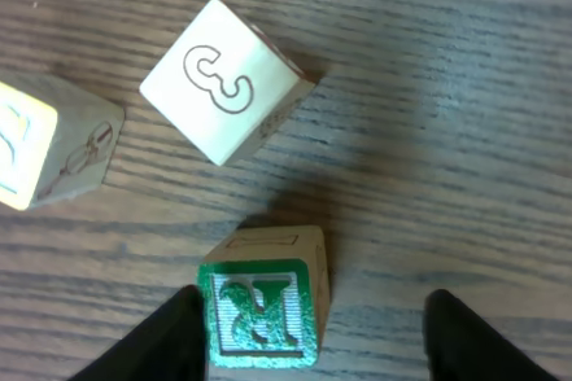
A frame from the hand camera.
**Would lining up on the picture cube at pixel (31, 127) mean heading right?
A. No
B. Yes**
A.

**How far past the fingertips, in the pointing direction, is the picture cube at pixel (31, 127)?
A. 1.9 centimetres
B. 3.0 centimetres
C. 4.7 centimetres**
B.

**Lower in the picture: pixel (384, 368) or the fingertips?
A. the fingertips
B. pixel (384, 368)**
B.

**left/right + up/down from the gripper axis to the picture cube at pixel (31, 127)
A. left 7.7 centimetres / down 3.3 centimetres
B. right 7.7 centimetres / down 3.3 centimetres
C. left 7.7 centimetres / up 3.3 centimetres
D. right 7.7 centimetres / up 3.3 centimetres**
C.

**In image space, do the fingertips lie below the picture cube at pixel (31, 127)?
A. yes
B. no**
A.

